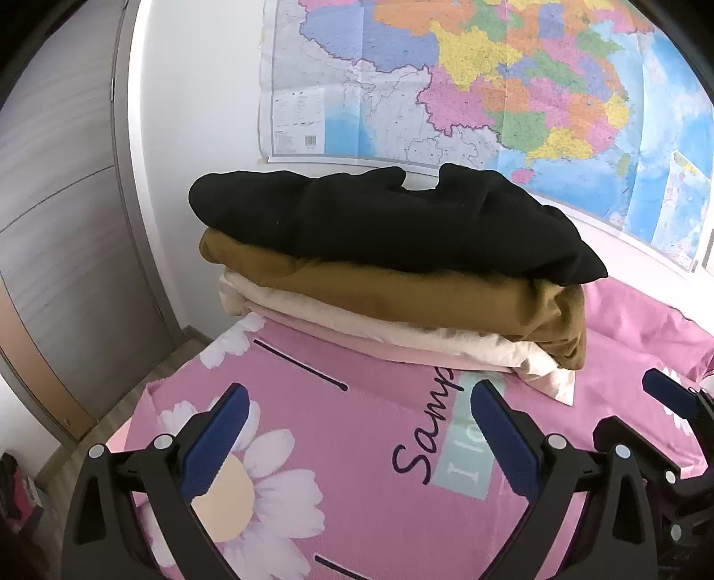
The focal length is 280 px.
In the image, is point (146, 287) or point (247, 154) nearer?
point (247, 154)

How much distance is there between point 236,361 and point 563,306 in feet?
1.06

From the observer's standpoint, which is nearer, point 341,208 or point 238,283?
point 341,208

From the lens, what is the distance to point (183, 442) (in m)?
0.07

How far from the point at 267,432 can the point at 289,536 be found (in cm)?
9.1

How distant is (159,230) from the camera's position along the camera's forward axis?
93.6 centimetres

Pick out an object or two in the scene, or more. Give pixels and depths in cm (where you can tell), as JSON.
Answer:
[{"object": "black garment", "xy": [384, 222], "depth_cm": 20.5}, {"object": "large wall map", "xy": [491, 80]}, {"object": "pink flowered bedspread", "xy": [312, 446], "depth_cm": 19.9}, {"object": "grey door", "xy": [66, 222]}]

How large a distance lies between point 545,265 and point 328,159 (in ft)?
1.43

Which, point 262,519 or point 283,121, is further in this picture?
point 283,121

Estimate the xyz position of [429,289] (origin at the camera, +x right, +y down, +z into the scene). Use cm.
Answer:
(5.7, -1.2, 21.2)

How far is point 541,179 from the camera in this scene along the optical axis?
326mm

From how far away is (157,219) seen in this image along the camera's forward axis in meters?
0.90

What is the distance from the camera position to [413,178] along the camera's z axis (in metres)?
0.43

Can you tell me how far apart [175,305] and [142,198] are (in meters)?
0.55

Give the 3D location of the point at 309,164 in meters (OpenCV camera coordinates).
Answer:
(-0.096, -0.284, 0.499)

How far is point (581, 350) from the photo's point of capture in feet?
0.63

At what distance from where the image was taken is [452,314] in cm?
20.7

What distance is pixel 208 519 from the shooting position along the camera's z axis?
5.33 inches
